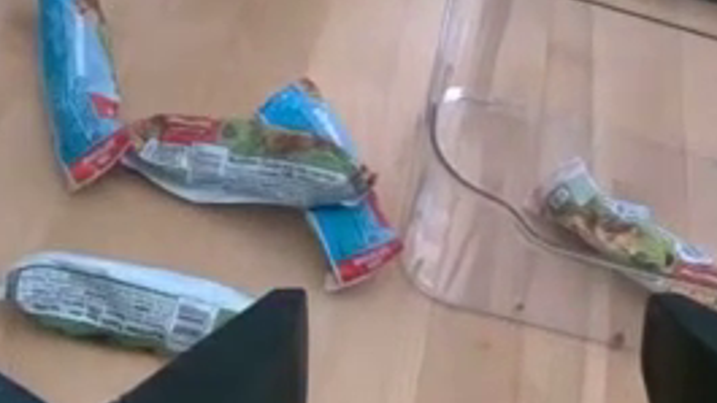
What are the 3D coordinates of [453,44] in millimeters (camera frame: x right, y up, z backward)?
(60, 98, -549)

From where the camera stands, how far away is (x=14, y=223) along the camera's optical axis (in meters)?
0.421

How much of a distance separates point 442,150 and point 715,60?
229mm

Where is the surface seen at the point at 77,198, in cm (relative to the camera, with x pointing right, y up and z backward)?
(-13.7, 0.1, -43.6)

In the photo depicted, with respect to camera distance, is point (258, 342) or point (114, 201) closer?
point (258, 342)

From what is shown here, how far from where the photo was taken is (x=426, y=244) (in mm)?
461

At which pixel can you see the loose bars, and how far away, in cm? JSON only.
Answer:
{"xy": [231, 155], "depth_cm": 43.7}

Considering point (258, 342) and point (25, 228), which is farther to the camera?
point (25, 228)

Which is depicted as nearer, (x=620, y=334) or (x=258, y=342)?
(x=258, y=342)

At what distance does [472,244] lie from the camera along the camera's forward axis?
1.529 feet

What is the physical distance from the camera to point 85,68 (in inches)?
17.86

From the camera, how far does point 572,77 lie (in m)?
0.556

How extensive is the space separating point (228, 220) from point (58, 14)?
143 mm

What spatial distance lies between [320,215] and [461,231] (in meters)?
0.083

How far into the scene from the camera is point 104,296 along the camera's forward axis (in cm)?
38.7

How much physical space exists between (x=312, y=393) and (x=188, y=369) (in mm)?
326

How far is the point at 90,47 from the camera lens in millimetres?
464

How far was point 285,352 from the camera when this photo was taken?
0.308 ft
